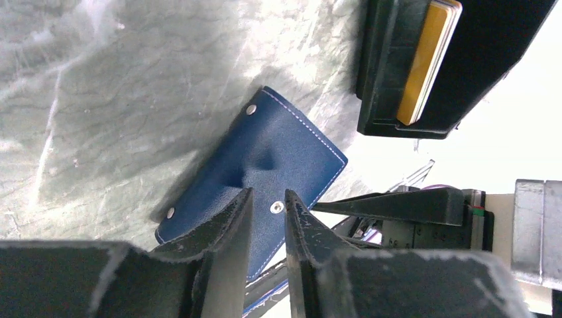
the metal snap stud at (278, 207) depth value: 6.8 inches.
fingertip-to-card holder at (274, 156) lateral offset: 0.1 inches to the right.
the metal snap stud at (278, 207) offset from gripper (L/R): 0.2 inches to the right.
